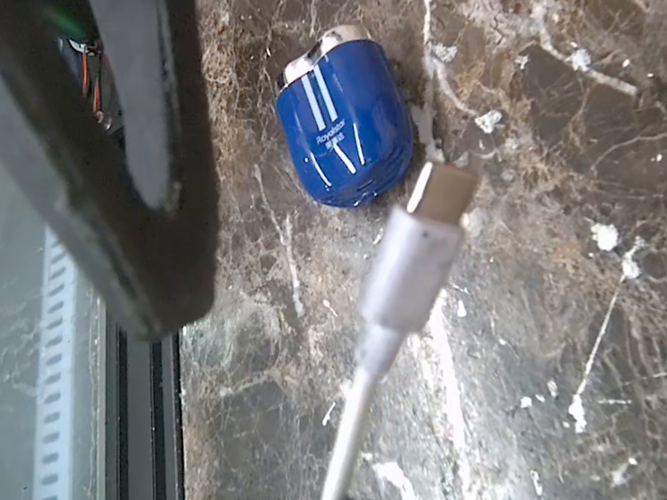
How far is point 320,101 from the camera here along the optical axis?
0.825 ft

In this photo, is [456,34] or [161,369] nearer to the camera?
[456,34]

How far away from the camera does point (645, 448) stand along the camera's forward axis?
191mm

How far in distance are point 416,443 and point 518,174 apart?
104 millimetres

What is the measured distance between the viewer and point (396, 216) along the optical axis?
0.078 metres

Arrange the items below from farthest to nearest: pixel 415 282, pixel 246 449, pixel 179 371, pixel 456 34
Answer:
1. pixel 179 371
2. pixel 246 449
3. pixel 456 34
4. pixel 415 282

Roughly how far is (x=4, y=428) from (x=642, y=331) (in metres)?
0.391

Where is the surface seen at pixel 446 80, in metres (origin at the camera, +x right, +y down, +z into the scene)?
(0.049, -0.069, 0.256)

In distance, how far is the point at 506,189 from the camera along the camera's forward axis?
0.761ft

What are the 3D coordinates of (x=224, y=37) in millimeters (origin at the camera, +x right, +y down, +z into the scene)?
(-66, -121, 353)

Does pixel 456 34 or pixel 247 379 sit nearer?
pixel 456 34

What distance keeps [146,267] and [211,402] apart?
9.64 inches

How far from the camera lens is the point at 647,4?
0.212 metres

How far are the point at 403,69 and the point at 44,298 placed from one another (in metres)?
0.287

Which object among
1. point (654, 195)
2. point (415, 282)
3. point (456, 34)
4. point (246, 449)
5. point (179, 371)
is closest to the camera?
point (415, 282)

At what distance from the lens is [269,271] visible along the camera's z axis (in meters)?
0.297

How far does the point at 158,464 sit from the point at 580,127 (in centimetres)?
25.5

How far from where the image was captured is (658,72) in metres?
0.206

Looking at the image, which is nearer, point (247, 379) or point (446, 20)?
point (446, 20)

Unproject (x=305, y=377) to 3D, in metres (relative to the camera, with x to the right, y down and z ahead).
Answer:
(-0.013, 0.052, 0.273)

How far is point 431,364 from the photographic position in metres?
0.238

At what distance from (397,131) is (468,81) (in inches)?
1.49

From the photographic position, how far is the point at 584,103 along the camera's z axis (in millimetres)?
220
